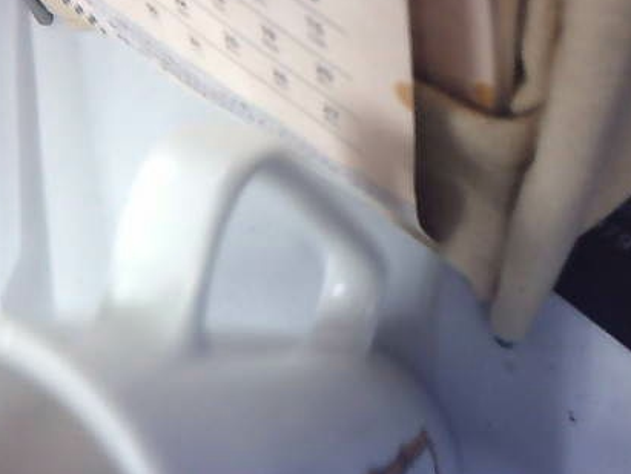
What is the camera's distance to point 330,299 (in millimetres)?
183

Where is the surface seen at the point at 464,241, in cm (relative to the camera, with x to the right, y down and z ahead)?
(3.0, 0.1, 14.1)

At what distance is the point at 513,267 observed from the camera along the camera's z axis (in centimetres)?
12.7

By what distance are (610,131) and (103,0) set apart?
0.129m

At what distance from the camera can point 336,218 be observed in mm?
190

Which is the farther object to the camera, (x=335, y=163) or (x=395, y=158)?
(x=335, y=163)

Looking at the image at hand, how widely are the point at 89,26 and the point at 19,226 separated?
7.0cm

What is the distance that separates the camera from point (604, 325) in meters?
0.161

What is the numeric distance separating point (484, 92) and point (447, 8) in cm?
1.5

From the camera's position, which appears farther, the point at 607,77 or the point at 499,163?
the point at 499,163

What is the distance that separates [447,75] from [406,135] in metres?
0.012

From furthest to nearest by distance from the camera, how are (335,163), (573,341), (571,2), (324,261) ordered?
(324,261)
(573,341)
(335,163)
(571,2)

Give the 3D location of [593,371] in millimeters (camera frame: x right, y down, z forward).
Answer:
(65, 32, 161)

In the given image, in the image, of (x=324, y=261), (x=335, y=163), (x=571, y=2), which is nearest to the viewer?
(x=571, y=2)

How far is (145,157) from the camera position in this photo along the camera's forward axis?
219 millimetres

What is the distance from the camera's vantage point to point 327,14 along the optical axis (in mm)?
98

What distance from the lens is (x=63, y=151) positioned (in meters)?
0.234

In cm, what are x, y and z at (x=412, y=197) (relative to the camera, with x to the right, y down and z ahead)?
(1.7, -0.7, 12.4)

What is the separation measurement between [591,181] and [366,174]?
44 mm

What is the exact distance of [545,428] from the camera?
16.4cm

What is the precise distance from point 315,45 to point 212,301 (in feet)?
0.370

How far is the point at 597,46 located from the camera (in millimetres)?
72

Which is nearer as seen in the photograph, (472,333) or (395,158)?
(395,158)
